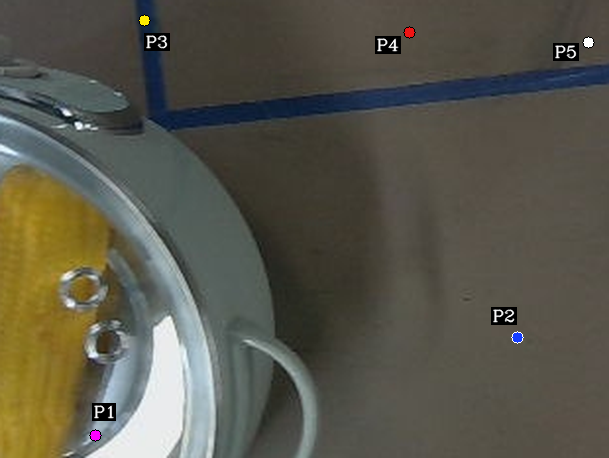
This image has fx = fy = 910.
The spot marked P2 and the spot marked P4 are 16.7 cm apart.
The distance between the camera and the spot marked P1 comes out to 42.5 cm.
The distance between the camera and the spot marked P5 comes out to 44.3 cm.
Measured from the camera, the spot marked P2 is 46.9 cm away.
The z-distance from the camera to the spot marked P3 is 46.8 cm.
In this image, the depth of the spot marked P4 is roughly 45.3 cm.
